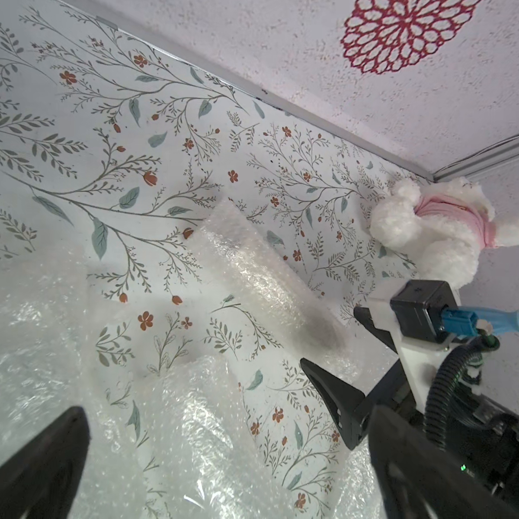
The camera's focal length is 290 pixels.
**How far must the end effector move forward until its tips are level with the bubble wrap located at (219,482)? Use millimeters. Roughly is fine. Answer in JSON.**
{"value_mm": 65}

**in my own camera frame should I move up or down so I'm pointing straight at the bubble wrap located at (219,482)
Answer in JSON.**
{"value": "down"}

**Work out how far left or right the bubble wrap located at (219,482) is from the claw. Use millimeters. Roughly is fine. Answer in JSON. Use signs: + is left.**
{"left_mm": 10}

